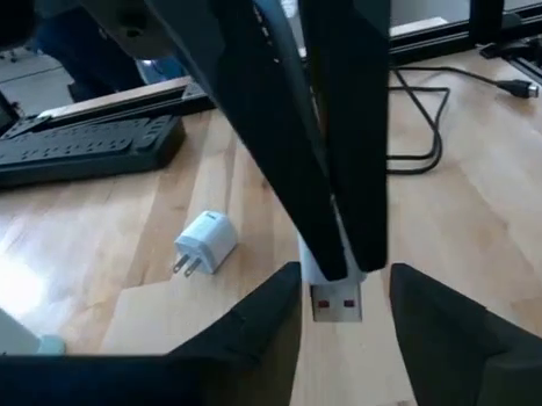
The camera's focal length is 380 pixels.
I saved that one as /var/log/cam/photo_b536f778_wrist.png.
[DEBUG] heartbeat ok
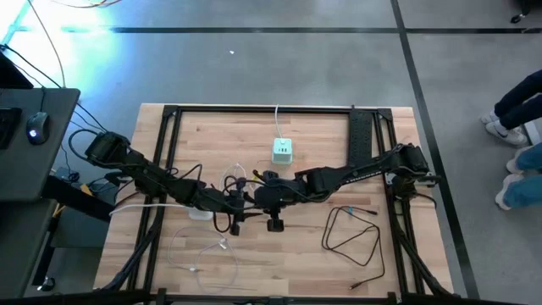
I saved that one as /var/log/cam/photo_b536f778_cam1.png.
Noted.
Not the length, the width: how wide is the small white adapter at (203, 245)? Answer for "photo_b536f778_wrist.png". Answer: Probably around 4.1 centimetres.
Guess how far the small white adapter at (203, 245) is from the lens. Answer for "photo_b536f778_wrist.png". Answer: It's 29.0 centimetres away.
